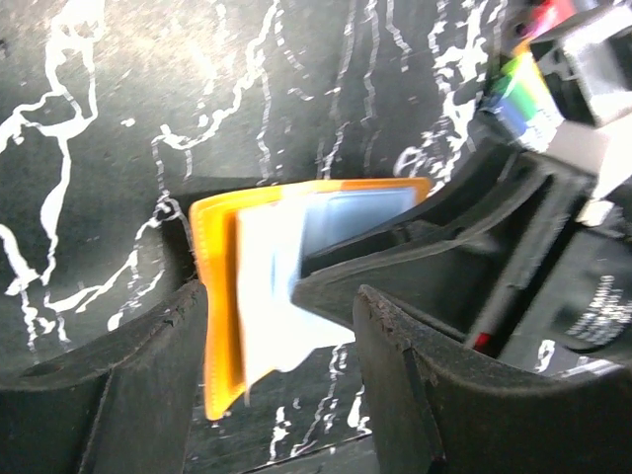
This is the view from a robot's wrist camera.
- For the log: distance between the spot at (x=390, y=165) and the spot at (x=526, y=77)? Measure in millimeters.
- 110 mm
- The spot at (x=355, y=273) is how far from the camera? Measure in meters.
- 0.20 m
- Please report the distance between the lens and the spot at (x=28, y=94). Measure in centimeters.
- 15 cm
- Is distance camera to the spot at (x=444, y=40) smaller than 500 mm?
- Yes
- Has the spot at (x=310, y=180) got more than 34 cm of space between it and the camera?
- No
